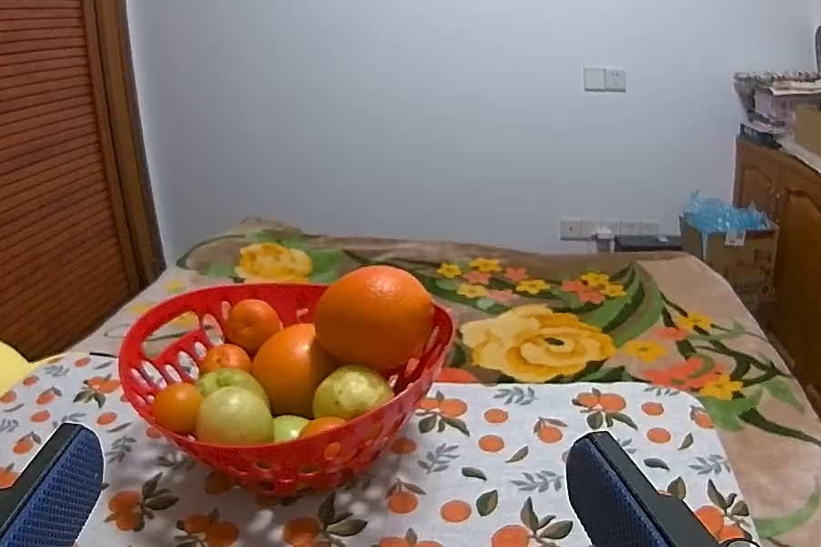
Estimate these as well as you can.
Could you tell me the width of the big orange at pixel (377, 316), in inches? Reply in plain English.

A gripper closing on the big orange at pixel (377, 316) needs an opening of about 3.4 inches.

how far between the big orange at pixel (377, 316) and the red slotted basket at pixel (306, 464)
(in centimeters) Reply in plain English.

The direct distance between the big orange at pixel (377, 316) and the red slotted basket at pixel (306, 464) works out to 11.9 centimeters.

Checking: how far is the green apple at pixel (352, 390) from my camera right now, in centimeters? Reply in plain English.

The distance between the lens and the green apple at pixel (352, 390) is 36.9 centimeters.

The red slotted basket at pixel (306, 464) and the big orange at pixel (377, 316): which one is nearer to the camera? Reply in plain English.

Comparing the red slotted basket at pixel (306, 464) with the big orange at pixel (377, 316), the nearer to the camera is the red slotted basket.

